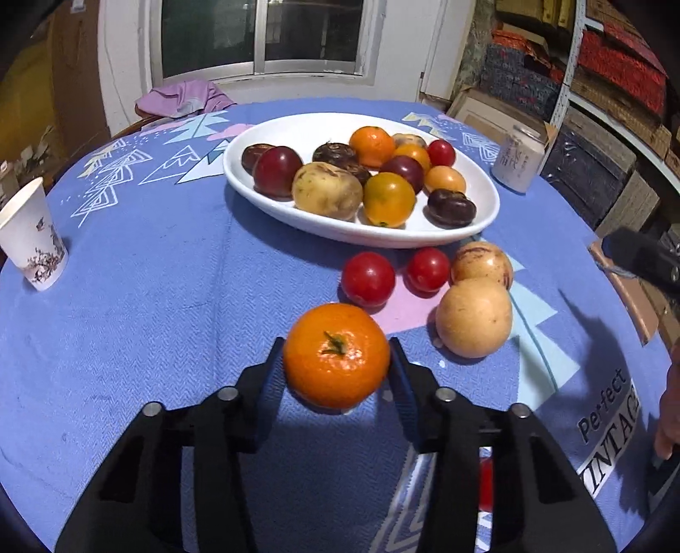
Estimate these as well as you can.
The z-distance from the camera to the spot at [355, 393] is nine centimetres.
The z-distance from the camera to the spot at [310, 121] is twenty-eight centimetres.
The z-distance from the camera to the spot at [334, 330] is ten centimetres.
